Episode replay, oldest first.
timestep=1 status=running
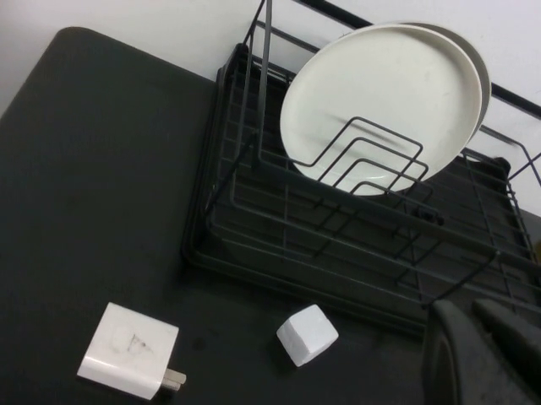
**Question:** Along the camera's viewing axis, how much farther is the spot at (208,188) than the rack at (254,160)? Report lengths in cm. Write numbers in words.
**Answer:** twelve centimetres

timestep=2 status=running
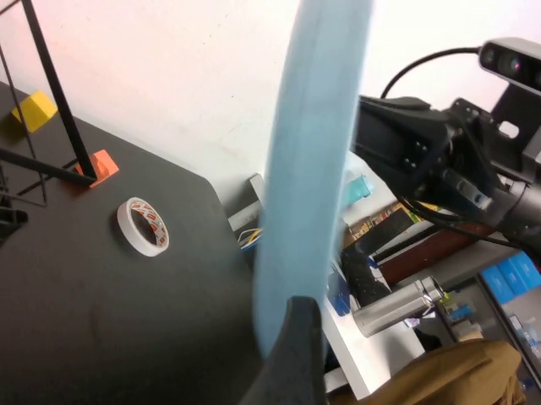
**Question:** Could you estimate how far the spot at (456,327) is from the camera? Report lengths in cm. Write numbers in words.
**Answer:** two hundred forty-nine centimetres

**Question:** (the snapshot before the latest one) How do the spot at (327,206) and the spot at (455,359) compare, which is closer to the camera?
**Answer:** the spot at (455,359)

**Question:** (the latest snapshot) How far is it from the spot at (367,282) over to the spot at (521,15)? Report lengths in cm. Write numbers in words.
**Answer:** eighty-eight centimetres

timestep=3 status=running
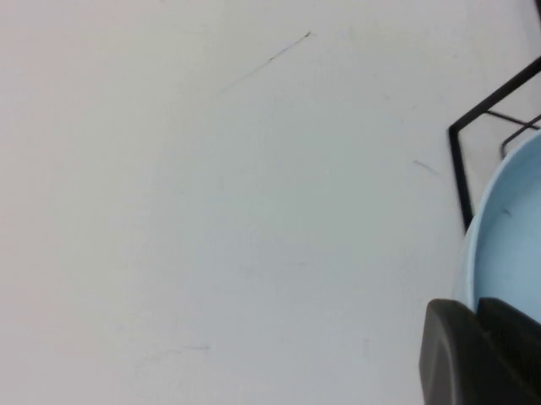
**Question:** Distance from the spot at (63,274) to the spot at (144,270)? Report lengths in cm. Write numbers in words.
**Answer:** five centimetres

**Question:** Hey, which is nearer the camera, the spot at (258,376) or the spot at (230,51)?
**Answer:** the spot at (258,376)

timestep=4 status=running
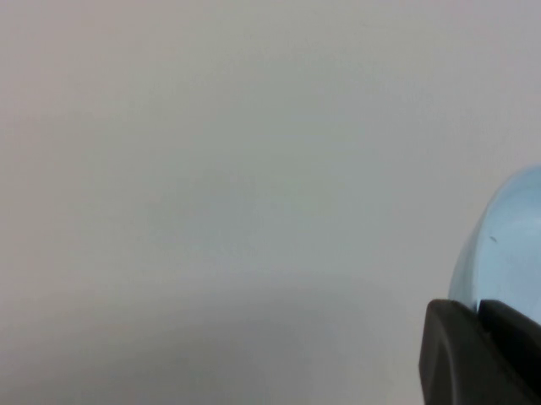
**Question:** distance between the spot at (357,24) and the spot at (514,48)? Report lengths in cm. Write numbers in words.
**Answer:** eleven centimetres

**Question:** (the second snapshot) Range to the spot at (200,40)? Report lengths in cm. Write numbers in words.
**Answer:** eighty centimetres

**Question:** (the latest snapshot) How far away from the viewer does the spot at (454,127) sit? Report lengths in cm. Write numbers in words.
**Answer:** thirty-three centimetres

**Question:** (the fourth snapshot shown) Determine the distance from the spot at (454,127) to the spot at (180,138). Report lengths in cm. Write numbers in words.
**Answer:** seventeen centimetres

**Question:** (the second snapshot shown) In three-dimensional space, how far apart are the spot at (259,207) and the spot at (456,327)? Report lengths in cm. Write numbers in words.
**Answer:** one hundred fifty-nine centimetres

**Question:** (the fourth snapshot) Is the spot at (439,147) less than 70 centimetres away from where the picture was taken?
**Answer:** yep

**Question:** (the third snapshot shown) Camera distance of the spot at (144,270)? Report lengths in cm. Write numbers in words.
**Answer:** thirty-two centimetres

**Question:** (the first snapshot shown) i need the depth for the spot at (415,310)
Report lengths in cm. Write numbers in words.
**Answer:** fifty-one centimetres

